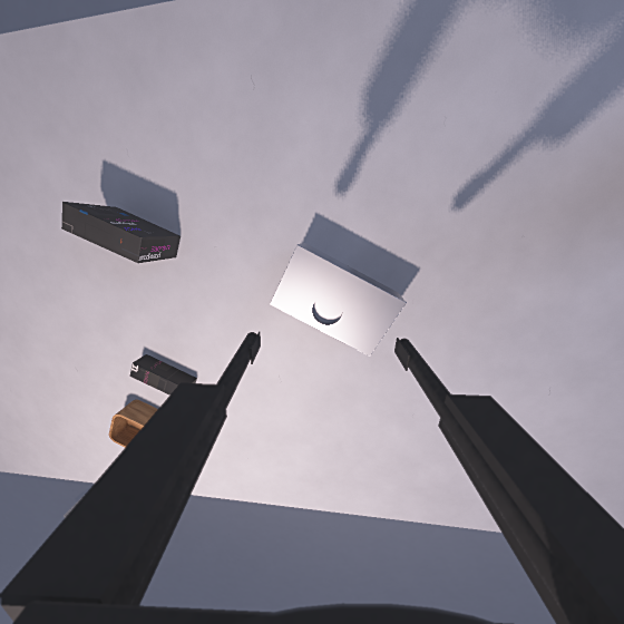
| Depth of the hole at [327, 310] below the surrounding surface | 0.7 centimetres |
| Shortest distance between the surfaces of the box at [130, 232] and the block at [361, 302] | 13.2 centimetres |
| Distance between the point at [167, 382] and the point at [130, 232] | 19.4 centimetres |
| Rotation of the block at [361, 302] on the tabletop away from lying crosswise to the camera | 27 degrees |
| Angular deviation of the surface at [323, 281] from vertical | 90 degrees |
